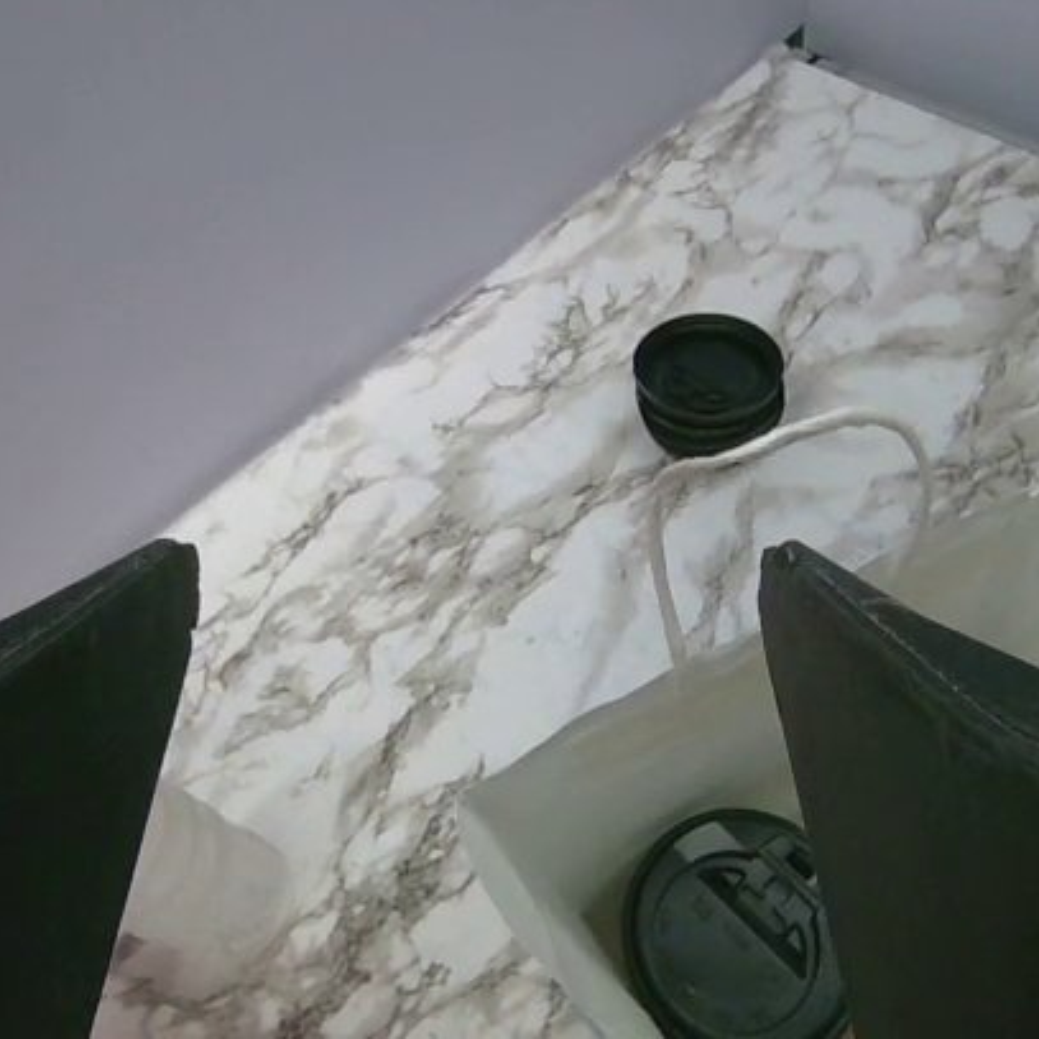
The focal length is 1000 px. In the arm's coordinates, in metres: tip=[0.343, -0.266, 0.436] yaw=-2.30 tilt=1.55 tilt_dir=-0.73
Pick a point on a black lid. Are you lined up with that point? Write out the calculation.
Black lid: at (728, 950)
Spot straight below the gripper: (655, 960)
Gap right in the image: about 0.027 m
Gap up in the image: about 0.001 m
Image right, in the arm's axes = (cos(yaw), sin(yaw)) = (cos(-2.30), sin(-2.30)) = (-0.666, -0.746)
Image up, in the arm's axes = (-sin(yaw), cos(yaw)) = (0.746, -0.666)
Move = gap right * image right + gap up * image up = 0.027 * (-0.666, -0.746) + 0.001 * (0.746, -0.666) = (-0.017, -0.021) m
Goal = tip + move = (0.343, -0.266) + (-0.017, -0.021) = (0.326, -0.287) m
Length of the move = sqrt((-0.017)^2 + (-0.021)^2) = 0.027 m
Lined up (within 0.02 m)? 0.027 >= 0.02, so no
